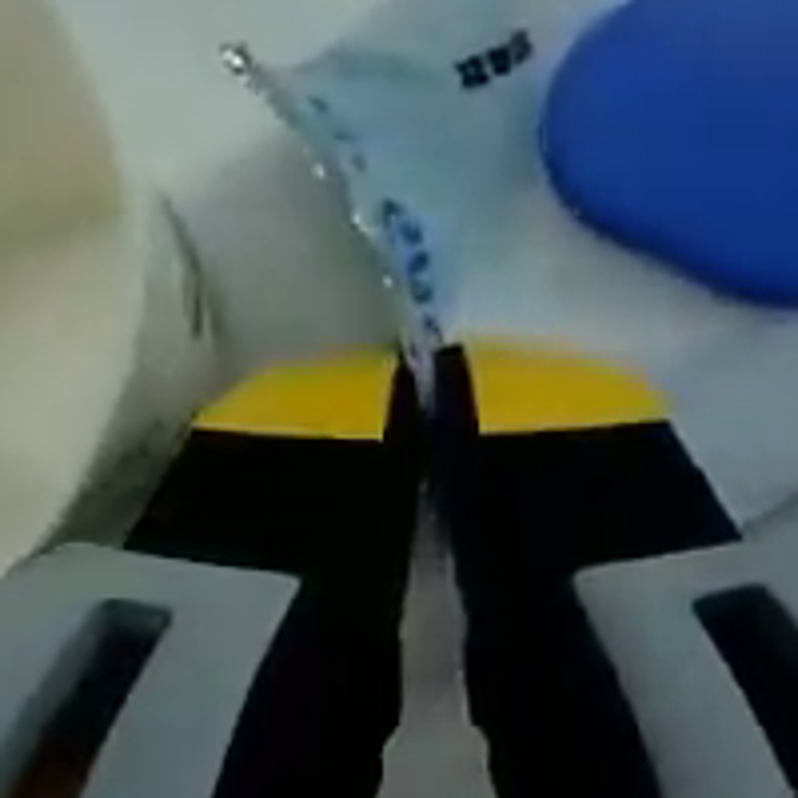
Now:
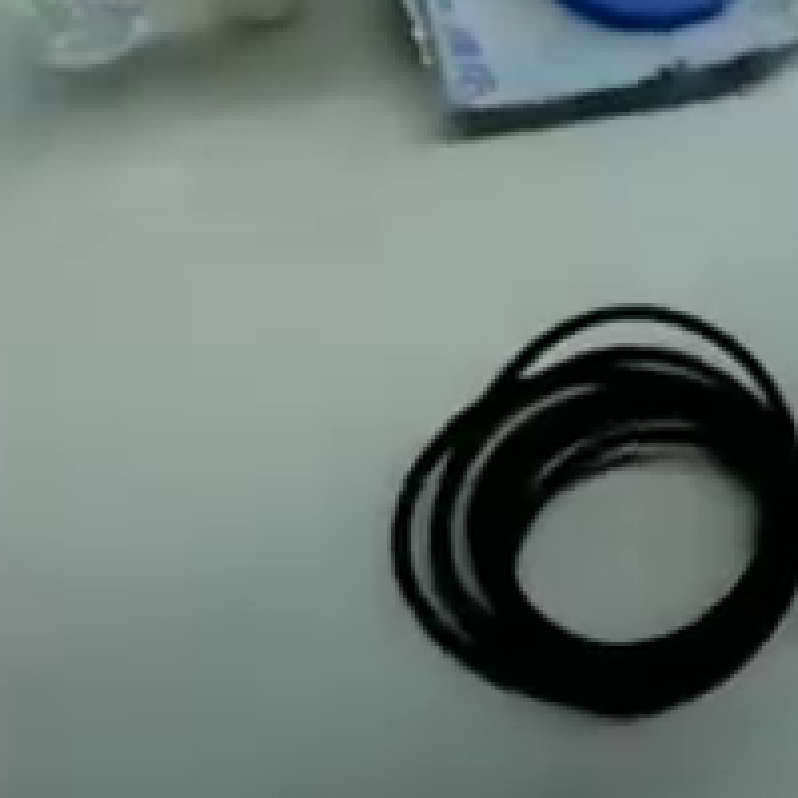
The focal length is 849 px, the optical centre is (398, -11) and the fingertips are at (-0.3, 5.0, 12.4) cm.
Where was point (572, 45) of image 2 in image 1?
[719, 383]
